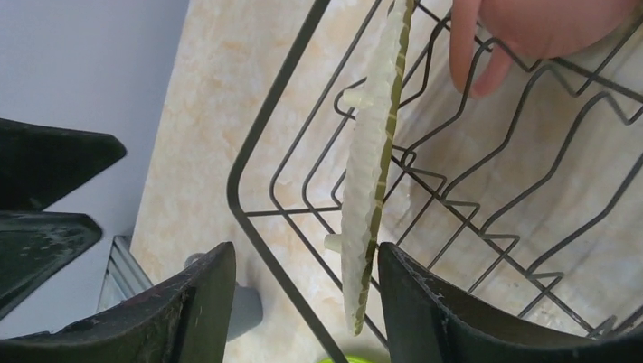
In this photo, of pixel (60, 147) and pixel (551, 190), the one closer to the camera is pixel (60, 147).
Measured in 3D, the distance from pixel (59, 142) to pixel (188, 66) is 419 mm.
The distance from the camera to pixel (548, 271) is 242 mm.
From the camera's viewpoint, the farther of pixel (417, 279) and pixel (59, 142) is pixel (59, 142).
